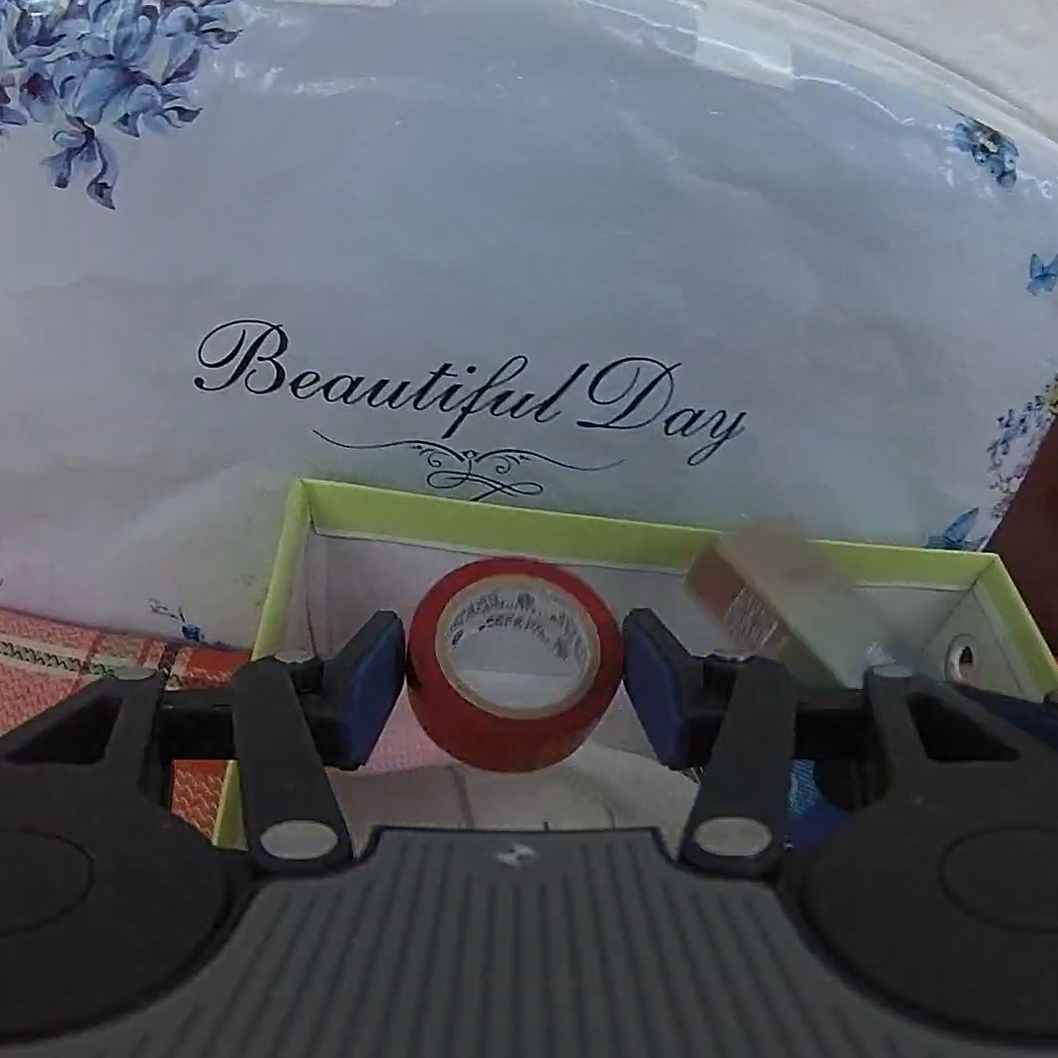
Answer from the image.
Query: In terms of depth, which comes first from the camera: the glossy floral board at pixel (169,225) or the red tape roll at pixel (515,717)?
Result: red tape roll
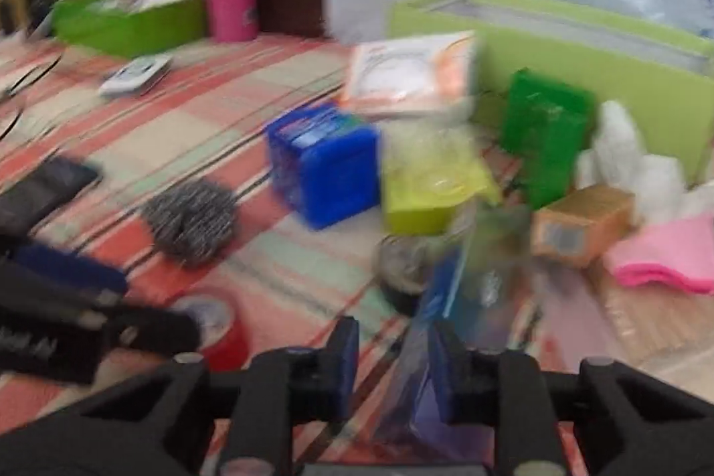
Query: In terms of depth, which comes first from the camera: the green box at pixel (611,56) or the blue case at pixel (322,152)?
Result: blue case
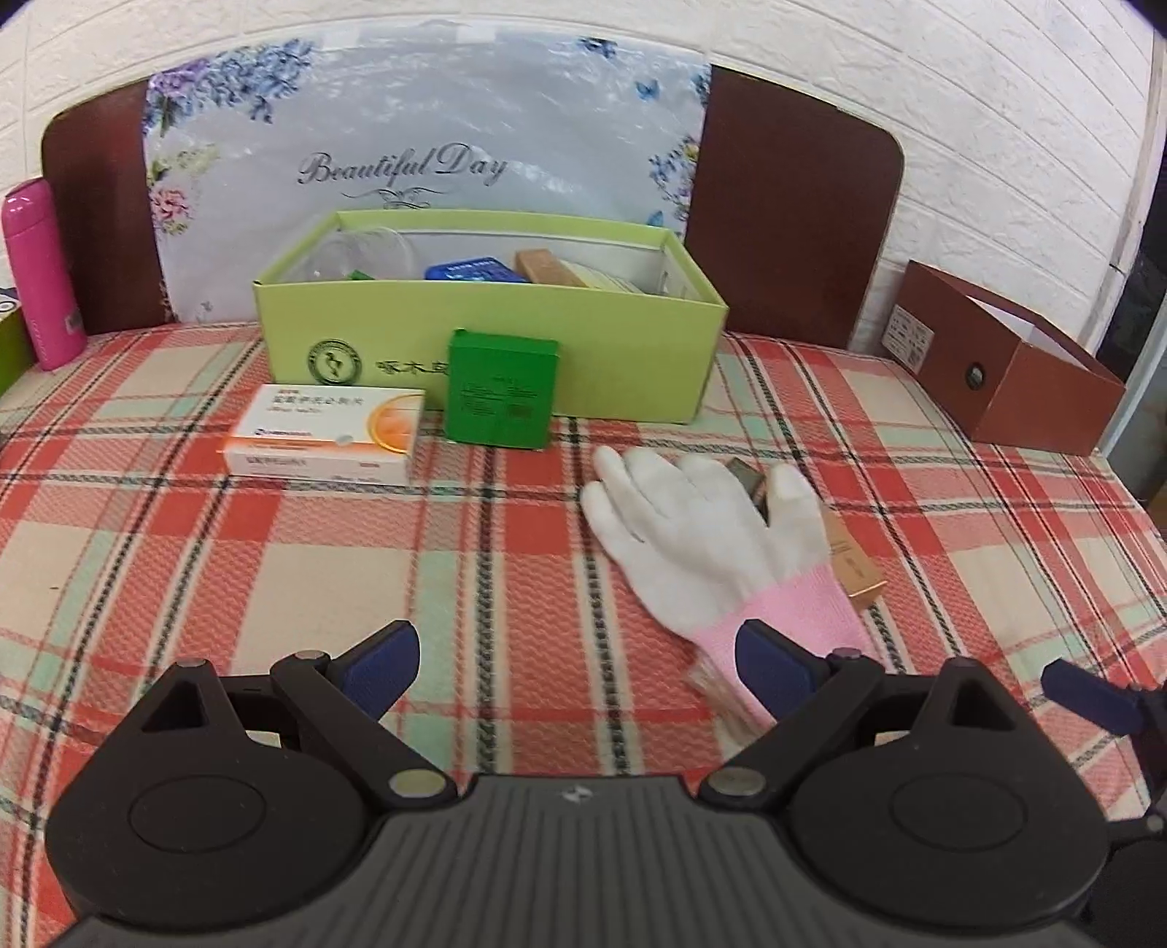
Query: In terms of depth, which comes first from the camera: the pink cuff at pixel (808,607) or the white-and-orange medicine box at pixel (297,432)?
Result: pink cuff
